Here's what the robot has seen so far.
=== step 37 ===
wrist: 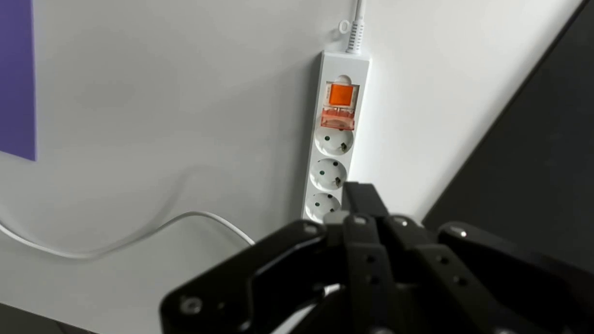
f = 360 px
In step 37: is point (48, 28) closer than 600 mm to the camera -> yes
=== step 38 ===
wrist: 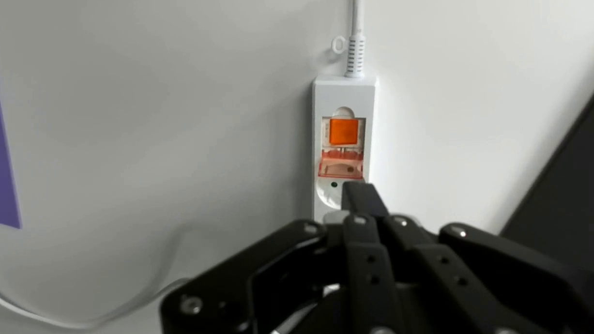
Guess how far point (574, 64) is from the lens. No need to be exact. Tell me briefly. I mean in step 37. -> Roughly 356 mm.
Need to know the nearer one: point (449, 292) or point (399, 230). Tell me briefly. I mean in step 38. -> point (449, 292)
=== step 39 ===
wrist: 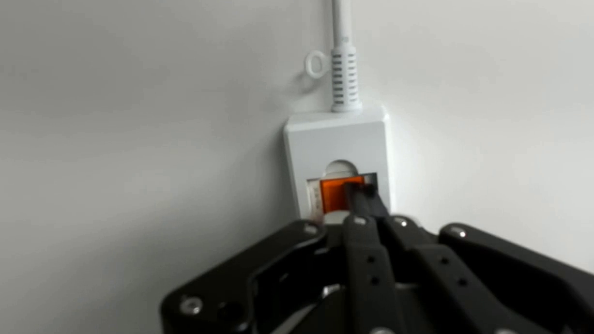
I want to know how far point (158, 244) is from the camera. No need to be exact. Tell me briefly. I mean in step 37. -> Depth: 503 mm.
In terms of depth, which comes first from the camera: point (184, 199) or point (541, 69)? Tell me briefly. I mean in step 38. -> point (541, 69)
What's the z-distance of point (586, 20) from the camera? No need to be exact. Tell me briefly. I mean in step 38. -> About 257 mm.
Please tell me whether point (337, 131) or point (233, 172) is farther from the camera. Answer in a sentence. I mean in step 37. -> I think point (233, 172).
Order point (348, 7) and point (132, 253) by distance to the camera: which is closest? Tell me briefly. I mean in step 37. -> Looks like point (348, 7).
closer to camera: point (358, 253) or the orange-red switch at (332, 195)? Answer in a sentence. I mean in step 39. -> Point (358, 253) is closer to the camera.
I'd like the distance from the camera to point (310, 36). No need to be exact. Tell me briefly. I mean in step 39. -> Looks like 186 mm.
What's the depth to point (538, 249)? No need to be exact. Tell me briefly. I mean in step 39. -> Close to 220 mm.
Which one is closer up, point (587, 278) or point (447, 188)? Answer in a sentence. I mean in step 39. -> Point (587, 278) is closest.
